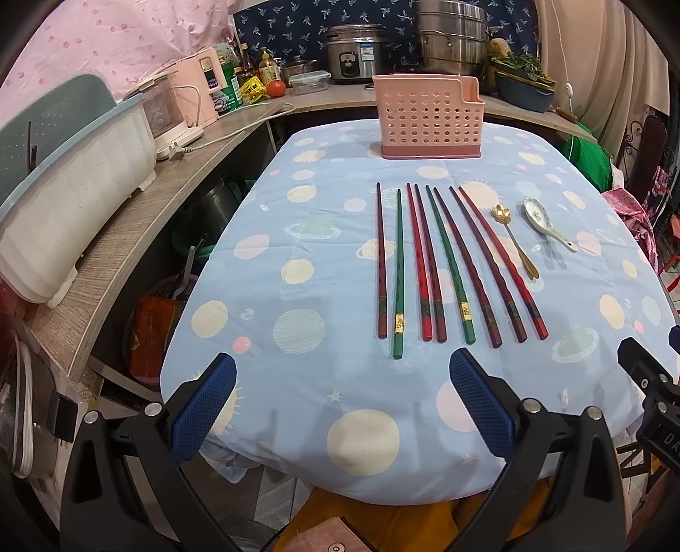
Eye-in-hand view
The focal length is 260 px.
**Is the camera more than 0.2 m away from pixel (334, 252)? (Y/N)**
Y.

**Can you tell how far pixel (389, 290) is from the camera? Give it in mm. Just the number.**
245

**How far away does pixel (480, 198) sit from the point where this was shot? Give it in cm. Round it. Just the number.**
31

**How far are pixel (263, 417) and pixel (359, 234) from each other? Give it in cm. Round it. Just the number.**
22

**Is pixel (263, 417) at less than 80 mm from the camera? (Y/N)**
N.

